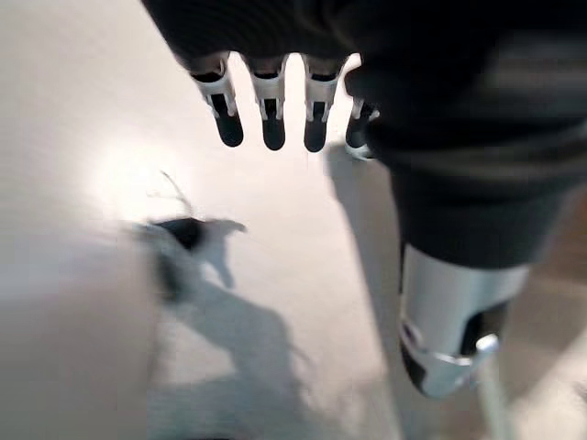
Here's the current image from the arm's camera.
Prompt: Depth to the point at [404, 372], please. Tell me briefly.
Response: Roughly 59.1 cm from the viewpoint.

Prompt: What's the distance to the point at [168, 124] from the camera position? Tell me briefly.
Response: I'd estimate 54.2 cm.

Prompt: Along the viewing direction, how far away is the point at [161, 126]? Tell me briefly.
Response: It's about 54.0 cm away.

Prompt: please estimate depth for the point at [133, 181]
Tell me briefly.
Response: About 52.4 cm from the camera.

Prompt: Estimate depth: the point at [205, 326]. Tell me briefly.
Response: 52.1 cm.

Prompt: How far is it from the point at [161, 126] over to the point at [133, 181]? Tell me briefly.
Response: My estimate is 11.6 cm.

Prompt: Give me the depth of the point at [254, 299]. Tell me briefly.
Response: Estimated at 54.2 cm.

